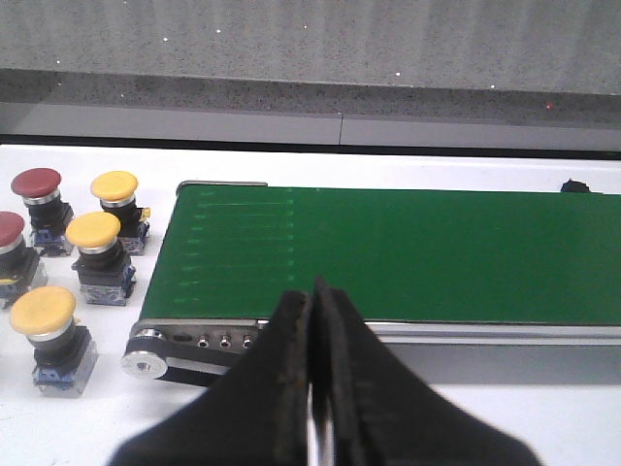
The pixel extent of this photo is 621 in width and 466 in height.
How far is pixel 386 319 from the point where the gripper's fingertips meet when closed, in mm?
215

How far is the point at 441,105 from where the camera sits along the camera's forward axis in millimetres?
571

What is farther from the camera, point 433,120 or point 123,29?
point 123,29

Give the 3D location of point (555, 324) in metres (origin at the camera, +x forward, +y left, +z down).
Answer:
(0.326, -0.165, 0.075)

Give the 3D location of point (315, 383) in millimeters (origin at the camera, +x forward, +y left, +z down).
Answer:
(105, -1, 37)

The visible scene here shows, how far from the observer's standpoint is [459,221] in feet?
1.330

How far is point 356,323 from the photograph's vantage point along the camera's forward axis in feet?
0.306

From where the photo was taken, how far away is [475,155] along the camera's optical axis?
0.625 m

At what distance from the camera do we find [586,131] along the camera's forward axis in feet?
1.987

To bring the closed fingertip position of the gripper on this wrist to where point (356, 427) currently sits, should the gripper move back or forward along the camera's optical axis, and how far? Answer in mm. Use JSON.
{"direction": "back", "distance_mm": 58}

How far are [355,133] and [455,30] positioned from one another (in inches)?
10.11

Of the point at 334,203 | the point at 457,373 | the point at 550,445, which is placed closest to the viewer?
the point at 550,445

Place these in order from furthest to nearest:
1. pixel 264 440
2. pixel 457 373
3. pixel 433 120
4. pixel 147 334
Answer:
pixel 433 120, pixel 457 373, pixel 147 334, pixel 264 440

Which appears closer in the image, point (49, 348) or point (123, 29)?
point (49, 348)

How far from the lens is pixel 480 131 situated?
60.1 cm

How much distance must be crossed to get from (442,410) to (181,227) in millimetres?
341

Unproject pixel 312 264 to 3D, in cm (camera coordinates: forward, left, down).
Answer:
(35.8, -0.1, 3.8)

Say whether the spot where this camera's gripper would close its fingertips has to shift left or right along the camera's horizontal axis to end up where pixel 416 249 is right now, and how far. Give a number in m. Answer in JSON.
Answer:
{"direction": "right", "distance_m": 0.083}

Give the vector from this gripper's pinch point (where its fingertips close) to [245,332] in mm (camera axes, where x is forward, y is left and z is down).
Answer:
(197, 43, 45)

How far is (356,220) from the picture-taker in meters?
0.400

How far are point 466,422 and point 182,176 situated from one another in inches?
20.62

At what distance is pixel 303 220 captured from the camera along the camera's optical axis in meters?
0.397

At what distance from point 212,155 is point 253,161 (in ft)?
0.172

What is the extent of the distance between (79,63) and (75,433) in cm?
39.9

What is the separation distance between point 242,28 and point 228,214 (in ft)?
1.228

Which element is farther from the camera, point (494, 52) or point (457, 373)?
point (494, 52)

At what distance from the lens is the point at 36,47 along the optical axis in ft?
1.885
